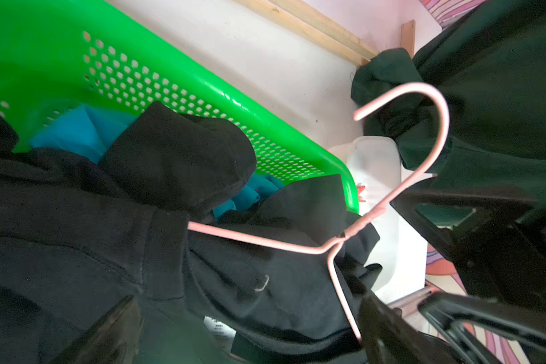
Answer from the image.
Q1. Tell me the along-axis distance from the gripper's tips to the turquoise t-shirt at pixel column 81, row 130. Measure in cm. Round it.
A1. 9

Q2. What left-right and up-down translation of the end effector aligns it with the turquoise t-shirt at pixel column 81, row 130, leaving depth alone? Measure in cm. Round it. Positive means right and down.
A2. -11, -5

